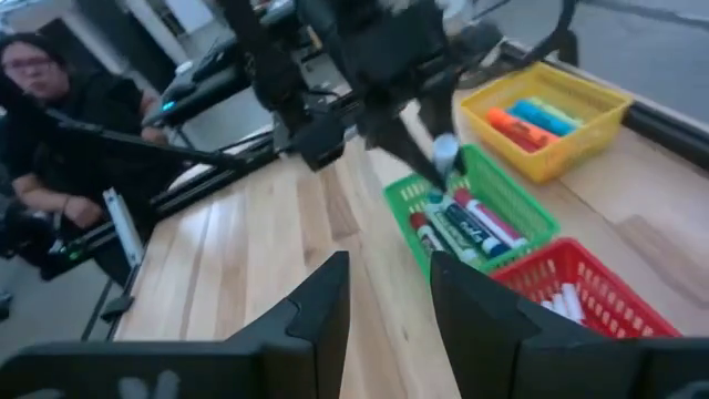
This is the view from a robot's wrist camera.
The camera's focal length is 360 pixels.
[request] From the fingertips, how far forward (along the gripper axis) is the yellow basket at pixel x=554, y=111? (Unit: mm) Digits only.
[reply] 337
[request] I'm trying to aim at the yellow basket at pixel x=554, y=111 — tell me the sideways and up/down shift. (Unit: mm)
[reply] right by 223 and up by 6
